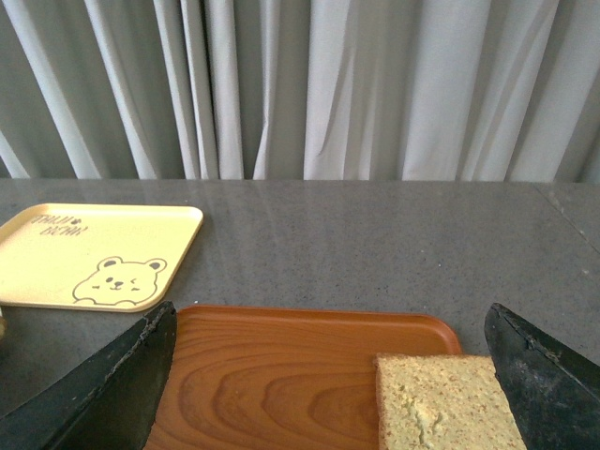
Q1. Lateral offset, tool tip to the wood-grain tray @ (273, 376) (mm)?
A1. 34mm left

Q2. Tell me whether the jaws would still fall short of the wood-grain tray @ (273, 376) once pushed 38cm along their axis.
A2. nope

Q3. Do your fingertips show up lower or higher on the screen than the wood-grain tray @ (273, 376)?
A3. higher

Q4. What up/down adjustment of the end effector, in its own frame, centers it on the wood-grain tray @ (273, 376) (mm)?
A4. 226mm down

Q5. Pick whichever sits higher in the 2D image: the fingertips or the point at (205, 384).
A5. the fingertips

